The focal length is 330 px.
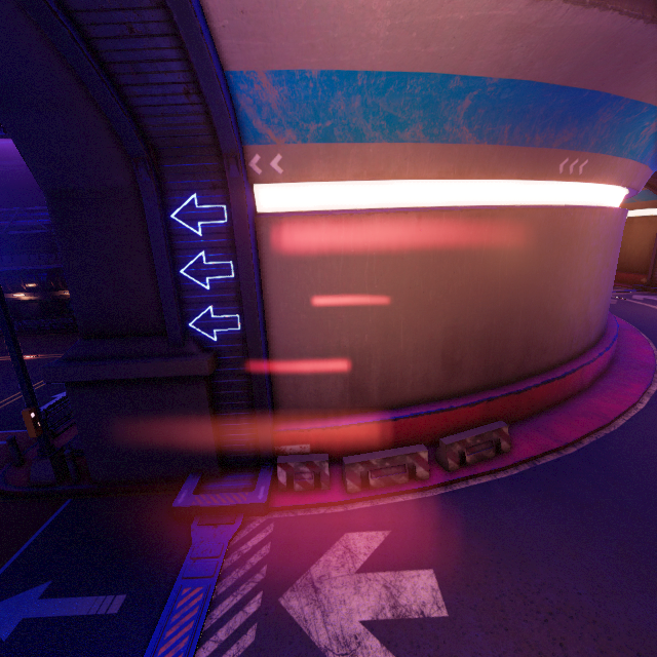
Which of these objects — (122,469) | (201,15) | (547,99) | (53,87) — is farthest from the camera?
(122,469)

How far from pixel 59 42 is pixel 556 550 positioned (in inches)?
548

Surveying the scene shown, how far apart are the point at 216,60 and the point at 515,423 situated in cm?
1380

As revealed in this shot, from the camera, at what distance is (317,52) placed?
639cm

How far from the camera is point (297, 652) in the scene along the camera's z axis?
584cm

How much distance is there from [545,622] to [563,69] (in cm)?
1161

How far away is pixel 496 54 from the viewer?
6.91 m

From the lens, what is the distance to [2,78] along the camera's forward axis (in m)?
6.53

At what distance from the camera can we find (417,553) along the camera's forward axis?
7.54 meters

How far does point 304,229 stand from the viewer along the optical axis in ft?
29.9

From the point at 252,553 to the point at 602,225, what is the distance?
17035 mm

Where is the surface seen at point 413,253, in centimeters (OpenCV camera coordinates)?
(254, -227, 987)

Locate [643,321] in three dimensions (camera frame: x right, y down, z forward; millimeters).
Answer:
(23257, -493, 24281)

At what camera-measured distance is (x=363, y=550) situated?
25.2ft

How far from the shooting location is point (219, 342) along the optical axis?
30.3ft

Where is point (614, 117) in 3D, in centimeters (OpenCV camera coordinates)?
(845, -624, 971)

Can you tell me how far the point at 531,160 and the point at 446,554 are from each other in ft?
35.7

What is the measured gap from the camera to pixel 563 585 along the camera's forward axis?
672 cm

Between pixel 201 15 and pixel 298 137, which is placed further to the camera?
pixel 298 137

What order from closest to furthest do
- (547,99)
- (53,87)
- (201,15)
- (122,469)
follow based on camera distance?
(201,15)
(53,87)
(547,99)
(122,469)

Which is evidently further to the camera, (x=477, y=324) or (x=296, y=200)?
(x=477, y=324)

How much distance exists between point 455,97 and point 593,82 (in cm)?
370

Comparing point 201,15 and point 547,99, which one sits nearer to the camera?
point 201,15
